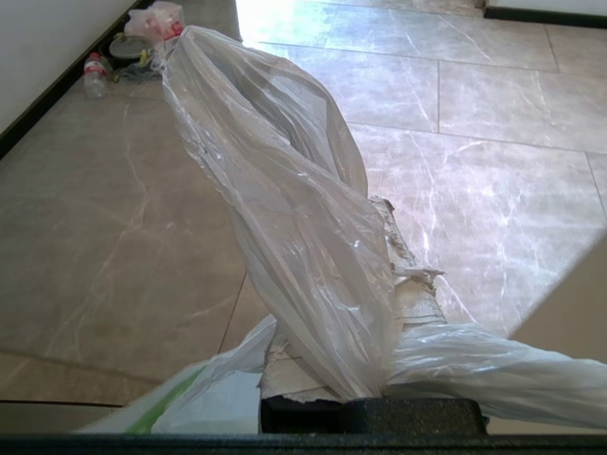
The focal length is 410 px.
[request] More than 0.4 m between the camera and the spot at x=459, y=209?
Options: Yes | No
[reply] Yes
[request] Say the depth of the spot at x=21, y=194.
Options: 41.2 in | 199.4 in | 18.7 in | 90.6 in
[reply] 41.2 in
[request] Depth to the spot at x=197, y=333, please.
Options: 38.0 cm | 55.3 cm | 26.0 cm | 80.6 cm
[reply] 80.6 cm
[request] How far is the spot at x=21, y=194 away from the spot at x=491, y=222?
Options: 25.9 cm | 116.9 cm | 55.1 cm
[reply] 116.9 cm
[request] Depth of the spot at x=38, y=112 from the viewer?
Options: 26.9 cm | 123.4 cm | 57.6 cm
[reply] 123.4 cm
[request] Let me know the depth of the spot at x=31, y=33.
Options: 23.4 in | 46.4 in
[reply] 46.4 in
